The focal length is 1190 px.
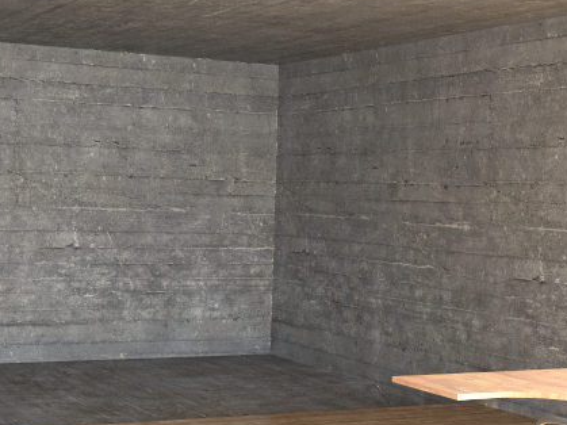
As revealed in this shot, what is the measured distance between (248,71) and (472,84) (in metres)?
2.90

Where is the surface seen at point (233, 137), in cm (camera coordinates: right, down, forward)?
(-45, -67, 1056)

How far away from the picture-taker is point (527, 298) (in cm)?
771

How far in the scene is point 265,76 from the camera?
1069cm

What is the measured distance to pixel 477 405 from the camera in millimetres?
8036

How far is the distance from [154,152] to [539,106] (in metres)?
3.76

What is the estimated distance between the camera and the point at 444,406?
793cm

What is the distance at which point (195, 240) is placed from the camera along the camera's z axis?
10407 mm

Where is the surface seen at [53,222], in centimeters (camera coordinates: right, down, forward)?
(-190, 8, 980)

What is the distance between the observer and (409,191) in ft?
29.2

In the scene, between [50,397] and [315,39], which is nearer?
[50,397]

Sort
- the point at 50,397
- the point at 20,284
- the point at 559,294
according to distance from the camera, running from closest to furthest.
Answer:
the point at 559,294 < the point at 50,397 < the point at 20,284

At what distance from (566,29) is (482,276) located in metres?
1.76

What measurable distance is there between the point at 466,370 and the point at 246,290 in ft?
9.48

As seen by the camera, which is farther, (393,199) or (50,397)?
(393,199)

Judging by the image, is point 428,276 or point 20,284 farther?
point 20,284

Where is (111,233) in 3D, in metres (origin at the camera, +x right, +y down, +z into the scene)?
(-1.45, 0.18, 10.04)

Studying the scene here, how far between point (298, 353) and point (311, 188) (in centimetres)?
143

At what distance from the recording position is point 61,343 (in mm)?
9867

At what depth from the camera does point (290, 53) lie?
32.2ft

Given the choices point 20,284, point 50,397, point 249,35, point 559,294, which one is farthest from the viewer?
point 20,284

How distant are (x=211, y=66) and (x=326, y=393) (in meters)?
3.21

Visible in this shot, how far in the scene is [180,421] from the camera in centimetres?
708
